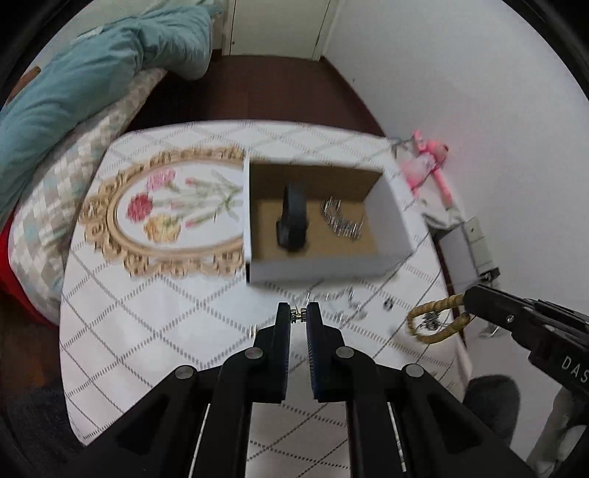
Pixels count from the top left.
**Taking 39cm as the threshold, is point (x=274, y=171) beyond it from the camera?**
no

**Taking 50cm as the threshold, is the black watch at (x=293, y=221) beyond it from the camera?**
no

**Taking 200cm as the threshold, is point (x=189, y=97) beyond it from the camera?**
no

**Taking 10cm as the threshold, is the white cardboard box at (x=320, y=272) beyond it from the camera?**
yes

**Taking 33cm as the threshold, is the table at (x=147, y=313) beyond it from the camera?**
no

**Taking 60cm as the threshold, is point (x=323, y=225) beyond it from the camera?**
no

